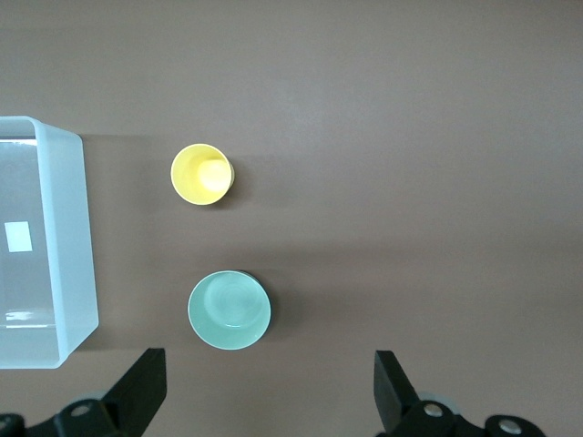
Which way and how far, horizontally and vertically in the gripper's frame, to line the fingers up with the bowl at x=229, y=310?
Left by 0.09 m, down by 0.11 m

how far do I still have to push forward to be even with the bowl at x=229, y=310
Approximately 0.38 m

